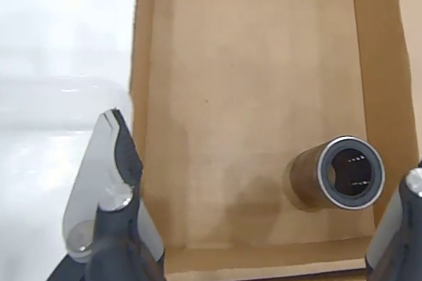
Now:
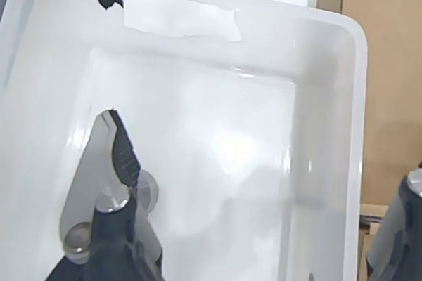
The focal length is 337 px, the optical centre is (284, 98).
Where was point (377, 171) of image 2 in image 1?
[225, 216]
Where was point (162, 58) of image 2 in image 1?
out of view
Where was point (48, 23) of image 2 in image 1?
out of view
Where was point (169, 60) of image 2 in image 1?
out of view
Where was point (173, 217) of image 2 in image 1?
out of view
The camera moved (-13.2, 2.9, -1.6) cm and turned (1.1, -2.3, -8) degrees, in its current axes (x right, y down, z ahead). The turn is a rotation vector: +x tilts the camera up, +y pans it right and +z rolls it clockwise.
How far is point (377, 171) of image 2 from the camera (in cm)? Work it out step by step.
Same point in image 1: (225, 216)
Lens distortion: small
With the camera's turn undone = (225, 216) rotated by (-1.1, 2.3, 8) degrees = (222, 214)
Parallax in x = 222 - 377 = -155 px
Pixels from centre = 222 - 284 = -62 px
Depth = (focal length × move right - pixels from centre × move ahead) / parallax = (337 × (-13.2) - (-62) × (-1.6)) / (-155) = (-4448.4 - 99.2) / (-155) = -4547.6 / (-155) = 29.3 cm
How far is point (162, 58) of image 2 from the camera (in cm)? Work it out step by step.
Same point in image 1: out of view, so can't triangulate
Depth ≈ 27.2 cm
